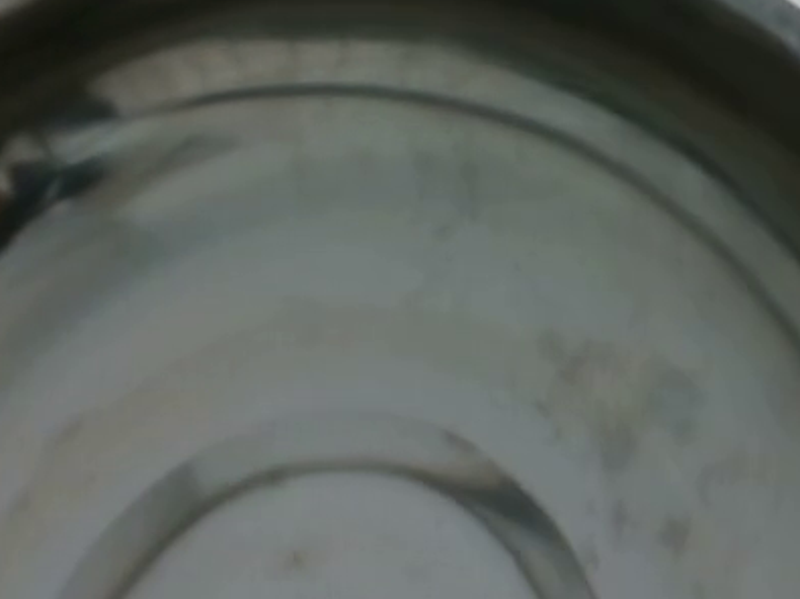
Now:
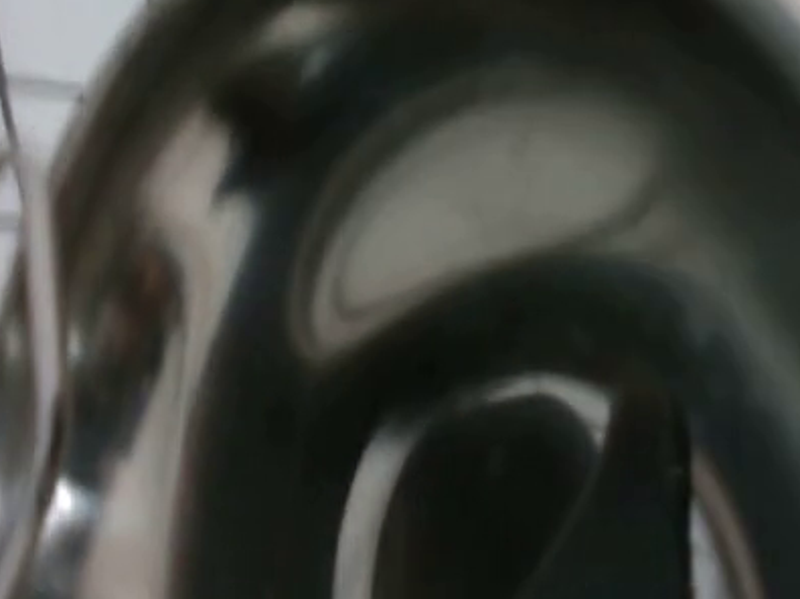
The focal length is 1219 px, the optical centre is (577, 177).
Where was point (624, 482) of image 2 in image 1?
on the gripper
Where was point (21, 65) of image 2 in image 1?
out of view
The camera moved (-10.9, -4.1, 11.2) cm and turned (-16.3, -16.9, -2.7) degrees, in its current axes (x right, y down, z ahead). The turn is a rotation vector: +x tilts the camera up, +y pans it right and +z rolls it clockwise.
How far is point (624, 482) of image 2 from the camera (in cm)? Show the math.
In image 1: it moves with the camera, so can't triangulate
Estimated depth ≈ 9.3 cm
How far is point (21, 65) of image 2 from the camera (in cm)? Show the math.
In image 1: out of view, so can't triangulate
Estimated depth ≈ 36.1 cm
